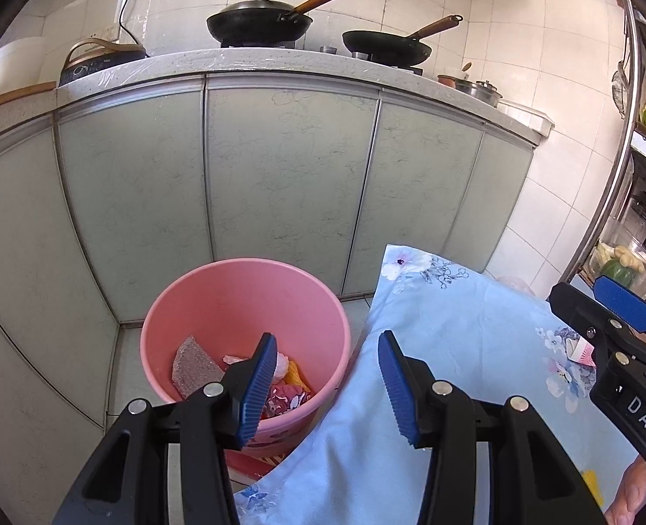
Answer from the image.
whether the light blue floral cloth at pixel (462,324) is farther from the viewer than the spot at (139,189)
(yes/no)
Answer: No.
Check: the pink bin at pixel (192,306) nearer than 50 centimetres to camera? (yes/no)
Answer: Yes.
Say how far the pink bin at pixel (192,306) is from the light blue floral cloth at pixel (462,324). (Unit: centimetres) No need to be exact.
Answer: 35
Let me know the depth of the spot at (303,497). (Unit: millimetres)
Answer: 135
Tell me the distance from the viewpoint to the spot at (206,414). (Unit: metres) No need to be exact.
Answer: 0.06
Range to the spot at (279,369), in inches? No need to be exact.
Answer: 15
